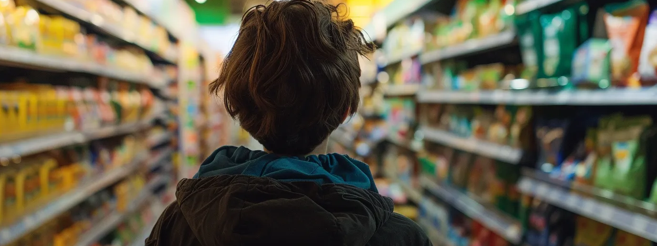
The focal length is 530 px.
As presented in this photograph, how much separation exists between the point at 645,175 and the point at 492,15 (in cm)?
138

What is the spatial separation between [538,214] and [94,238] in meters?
2.54

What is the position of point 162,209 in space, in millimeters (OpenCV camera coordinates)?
(-1757, 913, 5518)

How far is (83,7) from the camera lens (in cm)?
291

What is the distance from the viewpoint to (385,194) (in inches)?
190

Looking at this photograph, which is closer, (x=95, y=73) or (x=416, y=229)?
(x=416, y=229)

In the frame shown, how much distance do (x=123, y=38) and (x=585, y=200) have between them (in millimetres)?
3111

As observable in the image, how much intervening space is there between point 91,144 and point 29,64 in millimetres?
1374

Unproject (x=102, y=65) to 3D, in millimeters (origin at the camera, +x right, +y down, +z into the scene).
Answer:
(-1458, -374, 3343)

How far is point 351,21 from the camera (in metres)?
1.10

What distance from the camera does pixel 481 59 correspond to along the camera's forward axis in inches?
147

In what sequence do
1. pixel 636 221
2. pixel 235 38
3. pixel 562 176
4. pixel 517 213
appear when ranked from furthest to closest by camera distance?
pixel 517 213
pixel 562 176
pixel 636 221
pixel 235 38

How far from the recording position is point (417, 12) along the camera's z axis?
442 centimetres

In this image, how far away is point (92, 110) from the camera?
322 cm

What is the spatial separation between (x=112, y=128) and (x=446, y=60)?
2430mm

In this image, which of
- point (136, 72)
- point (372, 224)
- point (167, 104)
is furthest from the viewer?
point (167, 104)

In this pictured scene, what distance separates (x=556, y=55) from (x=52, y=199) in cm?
243

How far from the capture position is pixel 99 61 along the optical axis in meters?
3.33

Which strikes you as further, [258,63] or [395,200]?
[395,200]

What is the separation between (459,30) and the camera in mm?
3442

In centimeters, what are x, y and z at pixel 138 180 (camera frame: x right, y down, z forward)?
(-164, 50, 448)

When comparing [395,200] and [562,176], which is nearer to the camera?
[562,176]

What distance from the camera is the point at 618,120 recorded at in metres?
2.02
